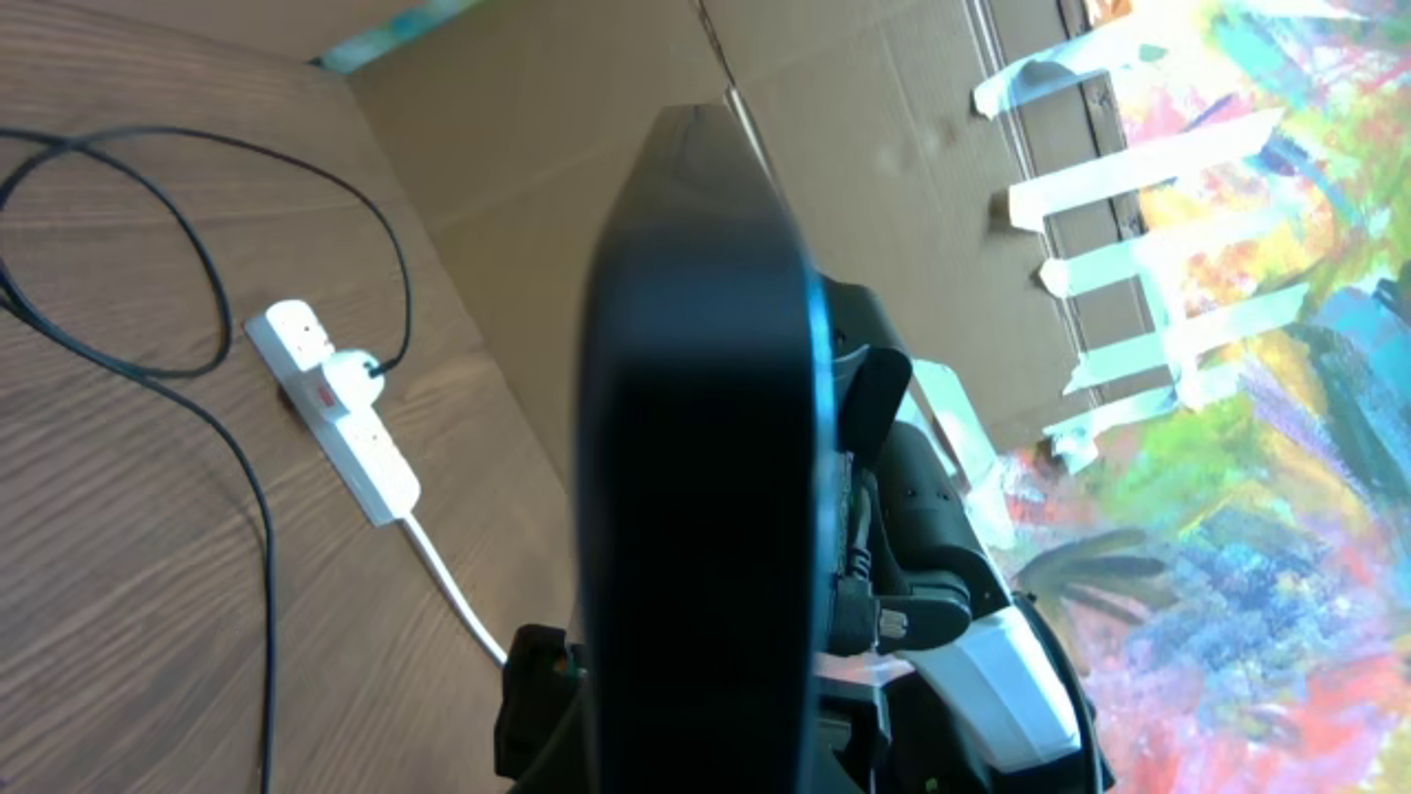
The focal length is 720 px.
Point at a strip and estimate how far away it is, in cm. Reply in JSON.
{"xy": [1213, 144], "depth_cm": 87.1}
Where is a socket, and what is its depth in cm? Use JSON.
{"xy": [292, 340], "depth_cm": 58.8}
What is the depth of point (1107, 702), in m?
1.149
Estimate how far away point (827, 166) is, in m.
0.906
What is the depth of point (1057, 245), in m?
0.918
